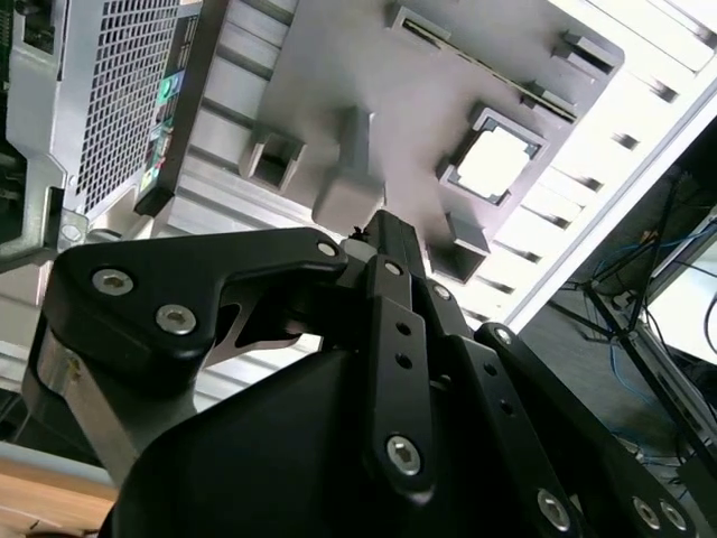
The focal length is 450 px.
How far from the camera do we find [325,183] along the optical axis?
0.722 feet

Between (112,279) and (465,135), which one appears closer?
(112,279)

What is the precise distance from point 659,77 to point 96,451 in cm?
39.5

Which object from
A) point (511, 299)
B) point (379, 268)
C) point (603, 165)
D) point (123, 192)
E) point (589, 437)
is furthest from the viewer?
point (511, 299)

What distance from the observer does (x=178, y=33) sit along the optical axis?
26.2 centimetres

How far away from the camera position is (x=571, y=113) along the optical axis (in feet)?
0.990

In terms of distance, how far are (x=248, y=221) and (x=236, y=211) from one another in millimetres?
13

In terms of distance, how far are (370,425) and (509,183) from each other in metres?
0.309

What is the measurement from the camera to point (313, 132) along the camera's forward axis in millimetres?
339

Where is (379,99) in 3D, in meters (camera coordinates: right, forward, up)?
(0.016, 0.323, 0.122)

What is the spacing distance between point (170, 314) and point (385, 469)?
4.2 centimetres

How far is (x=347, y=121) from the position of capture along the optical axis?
33.2cm

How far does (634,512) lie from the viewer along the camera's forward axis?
0.076 m

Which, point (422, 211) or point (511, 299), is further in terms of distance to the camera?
point (511, 299)

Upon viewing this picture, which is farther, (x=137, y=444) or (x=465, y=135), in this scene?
(x=465, y=135)

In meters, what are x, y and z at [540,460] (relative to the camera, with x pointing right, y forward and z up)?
(0.031, 0.074, -0.032)

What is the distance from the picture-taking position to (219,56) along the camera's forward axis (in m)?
0.315

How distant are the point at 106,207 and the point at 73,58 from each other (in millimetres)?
116

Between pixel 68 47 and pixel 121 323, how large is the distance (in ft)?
0.477

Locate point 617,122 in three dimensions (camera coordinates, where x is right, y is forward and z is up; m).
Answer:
(0.199, 0.335, 0.110)

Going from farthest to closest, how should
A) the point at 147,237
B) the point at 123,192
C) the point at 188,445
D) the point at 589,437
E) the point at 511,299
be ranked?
the point at 511,299
the point at 147,237
the point at 123,192
the point at 589,437
the point at 188,445

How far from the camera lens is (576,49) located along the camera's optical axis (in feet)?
0.949

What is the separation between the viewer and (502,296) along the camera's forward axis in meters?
0.428
